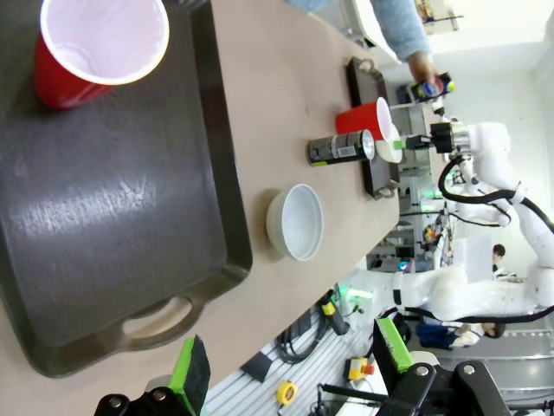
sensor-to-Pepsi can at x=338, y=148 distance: 50.6 cm
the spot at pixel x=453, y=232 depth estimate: 282.6 cm
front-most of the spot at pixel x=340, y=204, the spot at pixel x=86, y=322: The spot at pixel x=86, y=322
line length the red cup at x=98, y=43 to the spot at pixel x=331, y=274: 56.0 cm
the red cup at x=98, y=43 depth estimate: 21.8 cm
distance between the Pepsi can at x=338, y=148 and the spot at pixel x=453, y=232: 291.8 cm
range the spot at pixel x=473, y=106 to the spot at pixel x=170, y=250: 436.3 cm
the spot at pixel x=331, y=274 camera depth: 62.2 cm
